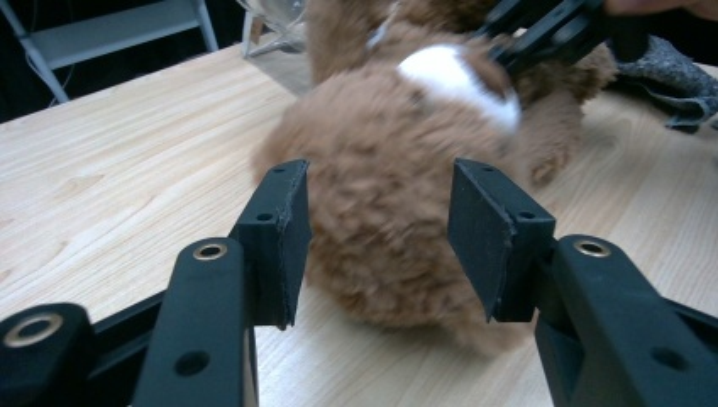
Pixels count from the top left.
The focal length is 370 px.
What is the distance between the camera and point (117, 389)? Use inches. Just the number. 2.6
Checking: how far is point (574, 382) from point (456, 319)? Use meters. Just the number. 0.110
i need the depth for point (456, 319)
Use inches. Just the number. 6.7
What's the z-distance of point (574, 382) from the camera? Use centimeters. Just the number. 6.4
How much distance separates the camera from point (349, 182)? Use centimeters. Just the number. 15.8
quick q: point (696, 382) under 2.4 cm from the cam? No
